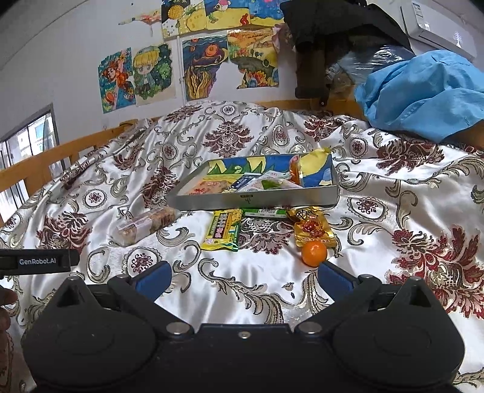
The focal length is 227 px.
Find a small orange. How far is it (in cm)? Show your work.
Pixel: (315, 253)
Opposite edges: (300, 254), (327, 252)
Size in the image = √((327 − 300)² + (254 − 252)²) = 27 px
Real size ≈ 3.5 cm
Distance from the camera = focal length × real size / size in the image = 227 × 3.5 / 27 = 29.4 cm
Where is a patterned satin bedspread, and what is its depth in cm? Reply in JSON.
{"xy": [393, 211], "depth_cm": 31.7}
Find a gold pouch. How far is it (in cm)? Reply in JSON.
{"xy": [313, 227], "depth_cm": 33.4}
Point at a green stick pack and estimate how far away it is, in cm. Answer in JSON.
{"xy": [266, 212], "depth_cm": 40.1}
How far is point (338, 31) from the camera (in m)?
0.603
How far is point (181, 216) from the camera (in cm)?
45.0
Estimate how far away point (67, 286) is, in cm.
6.5
